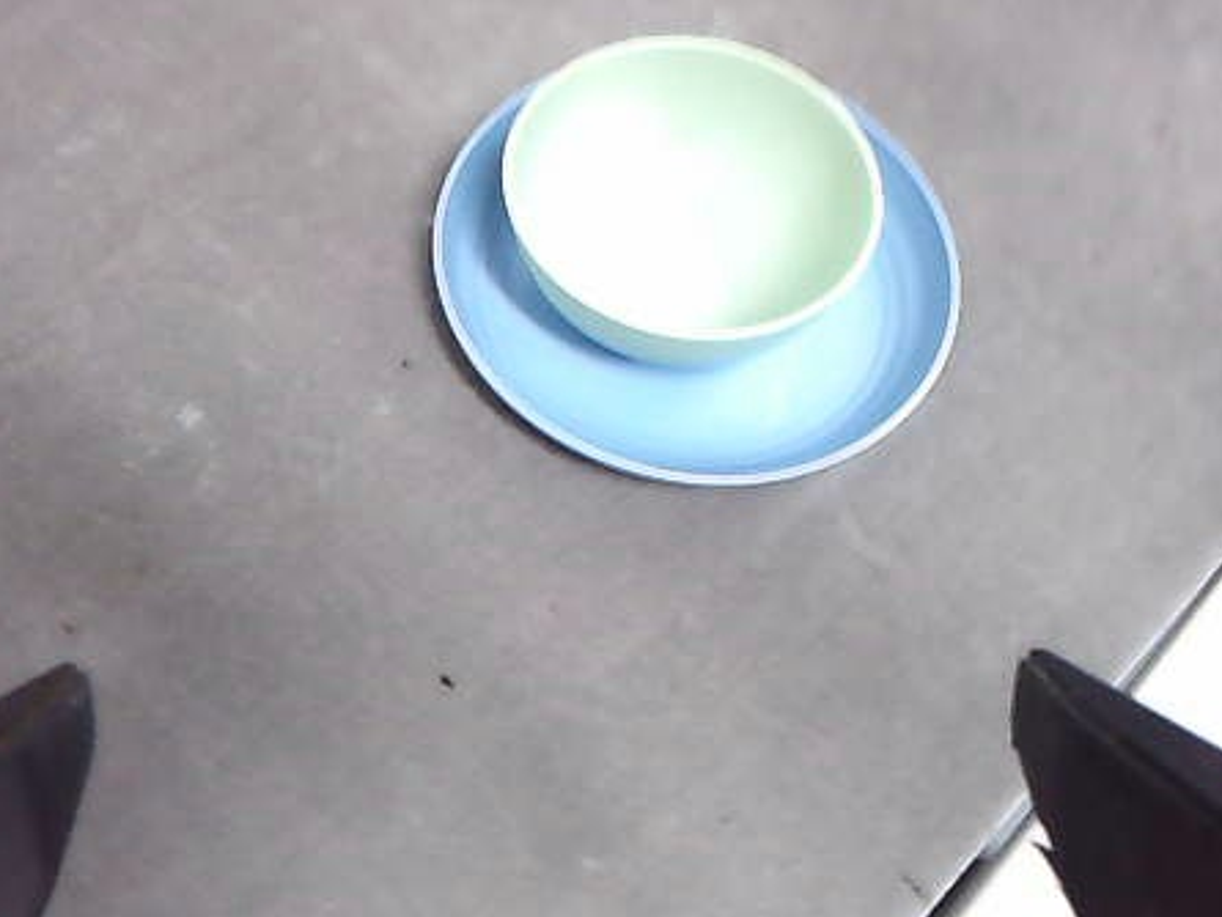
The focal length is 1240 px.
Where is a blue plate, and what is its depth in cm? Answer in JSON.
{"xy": [786, 413], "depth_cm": 45.4}
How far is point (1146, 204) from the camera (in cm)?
52.5
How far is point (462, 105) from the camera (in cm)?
53.3
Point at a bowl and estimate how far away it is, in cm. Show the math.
Pixel: (693, 201)
Endpoints: (531, 271), (851, 111)
Size in the image = √((851 − 531)² + (271 − 111)²) = 358 px
True size ≈ 13.7 cm
Distance from the camera = focal length × true size / size in the image = 1240 × 13.7 / 358 = 47.5 cm
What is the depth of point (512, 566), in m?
0.425
